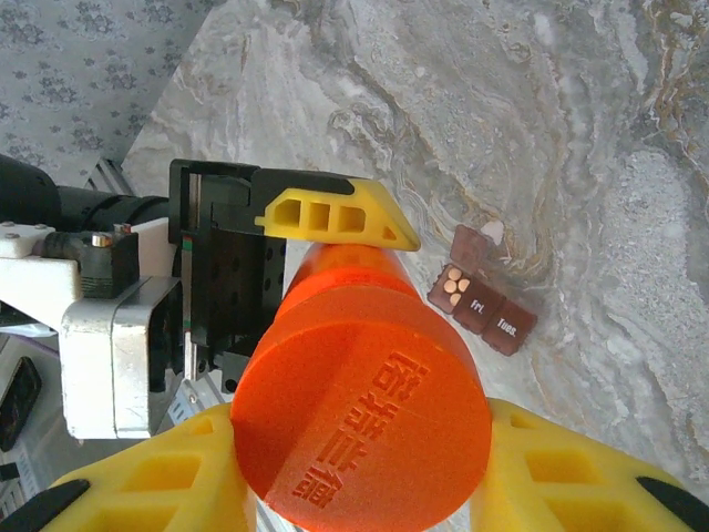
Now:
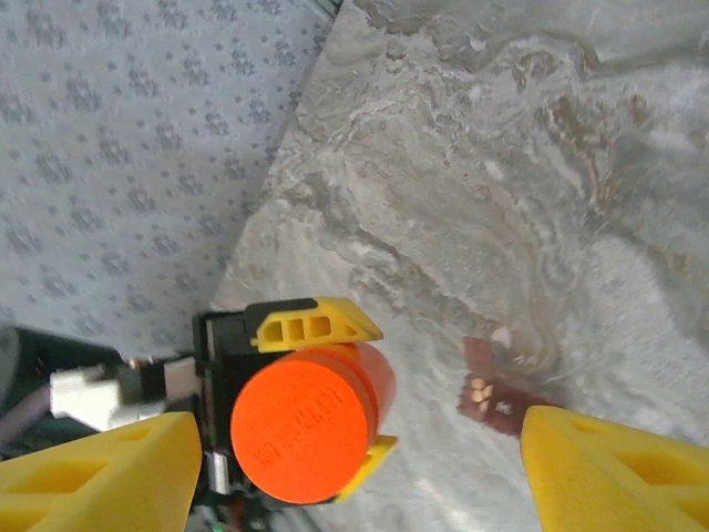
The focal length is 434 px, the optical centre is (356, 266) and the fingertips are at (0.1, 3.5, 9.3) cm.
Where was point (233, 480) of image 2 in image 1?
[202, 365]
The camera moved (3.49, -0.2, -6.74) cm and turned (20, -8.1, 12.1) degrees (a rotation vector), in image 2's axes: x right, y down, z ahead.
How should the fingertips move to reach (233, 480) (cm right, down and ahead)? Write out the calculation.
Same point in image 1: (202, 365)
Lens distortion: small
Corrected for the turn = (202, 365) rotated by (-20, 8.1, -12.1) degrees = (293, 567)
Disparity in y = 567 − 480 = 87 px
Pixels from centre = 567 − 266 = 301 px
Depth = (focal length × move down − pixels from centre × move ahead) ÷ disparity = (434 × (-0.2) − 301 × (-6.74)) ÷ 87 = (-86.8 − (-2028.74)) ÷ 87 = 1941.94 ÷ 87 = 22.3 cm
Right of the camera = (x − centre x) × depth ÷ focal length = (233 − 356) × 22.3 ÷ 434 = -6.3 cm
Down from the camera = (y − centre y) × depth ÷ focal length = (480 − 266) × 22.3 ÷ 434 = 11.0 cm
Offset = (right, down, depth) − fingertips = (-6.3, 11.0, 22.3) − (0.1, 3.5, 9.3) = (-6.4, 7.5, 13.0) cm
Between the fingers? no
